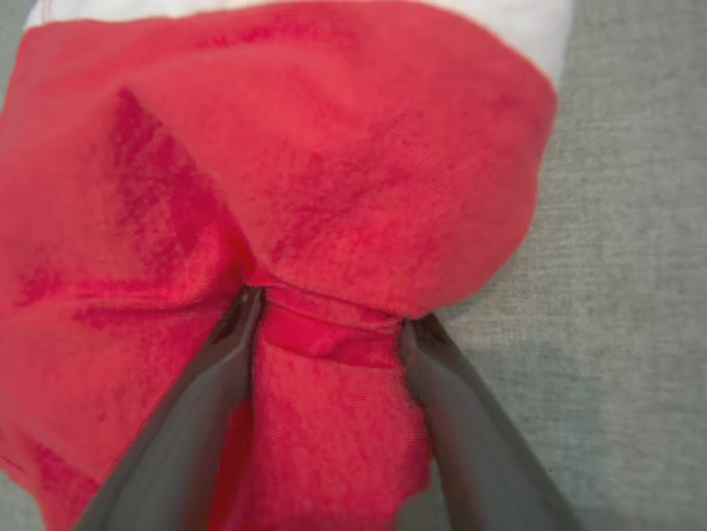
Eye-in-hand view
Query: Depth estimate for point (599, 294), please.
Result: about 9.6 centimetres
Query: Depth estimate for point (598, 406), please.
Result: about 9.2 centimetres
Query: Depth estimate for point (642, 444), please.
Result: about 8.9 centimetres
